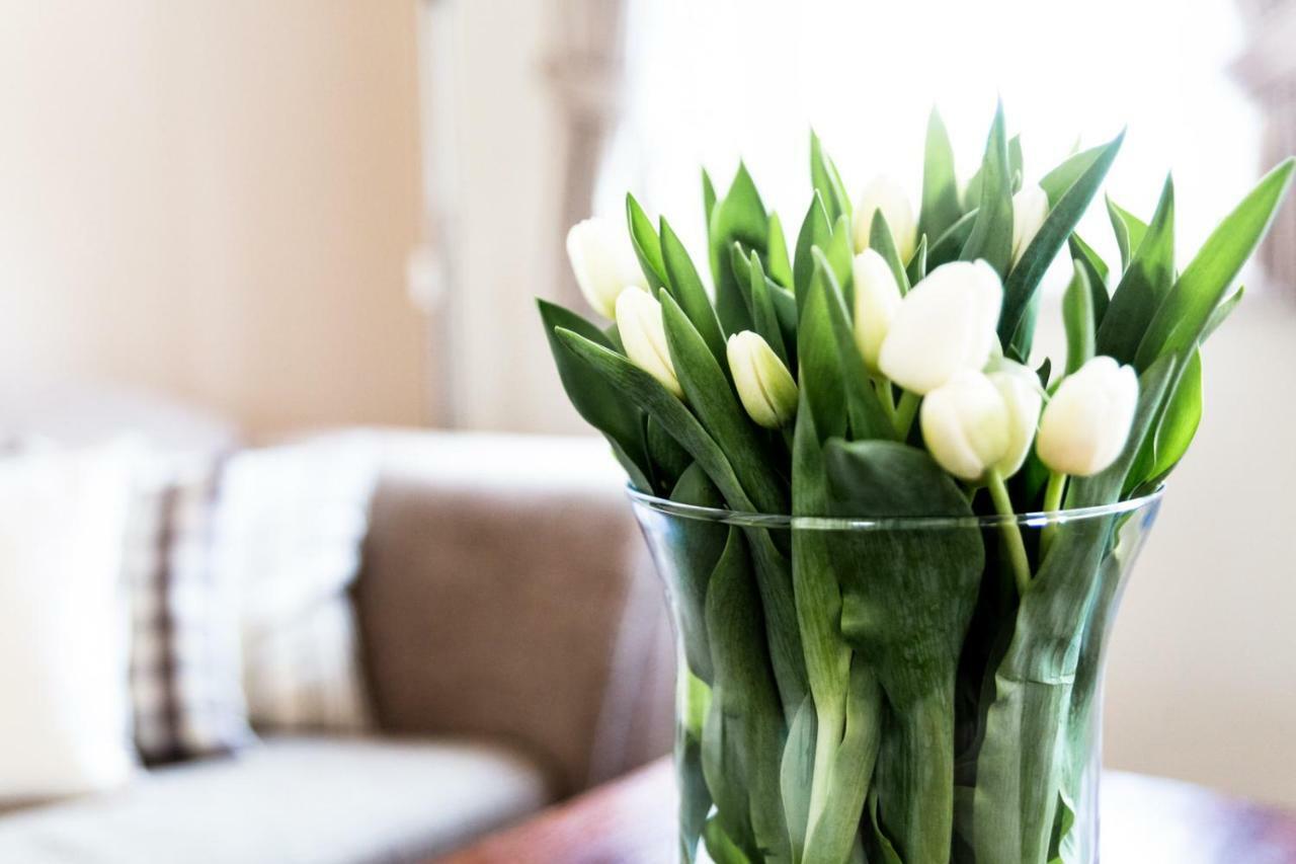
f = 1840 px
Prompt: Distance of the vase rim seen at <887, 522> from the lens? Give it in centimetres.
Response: 74.6

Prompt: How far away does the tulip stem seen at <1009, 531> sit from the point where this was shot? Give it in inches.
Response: 29.6

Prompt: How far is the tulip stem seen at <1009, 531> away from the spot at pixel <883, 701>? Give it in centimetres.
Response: 9.3

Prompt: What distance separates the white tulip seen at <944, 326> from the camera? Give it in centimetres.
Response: 70.0

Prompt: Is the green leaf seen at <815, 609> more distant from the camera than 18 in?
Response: yes

